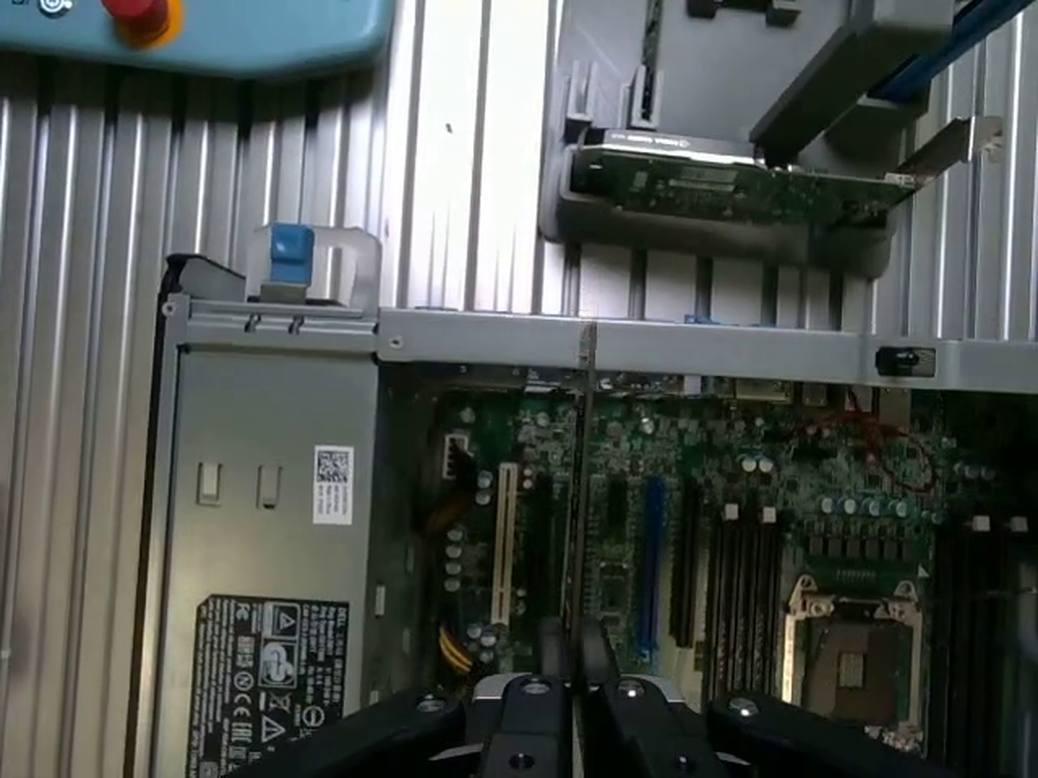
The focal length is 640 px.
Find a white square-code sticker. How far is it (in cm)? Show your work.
Location: (333, 461)
Endpoints: (333, 446), (333, 524)
Span in pixels = 524 − 446 = 78 px
Physical span ≈ 2.6 cm
Distance from the camera = focal length × physical span ÷ span in pixels = 640 × 2.6 ÷ 78 = 21.3 cm
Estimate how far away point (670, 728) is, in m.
0.093
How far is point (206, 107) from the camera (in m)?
0.381
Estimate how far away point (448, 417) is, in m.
0.358
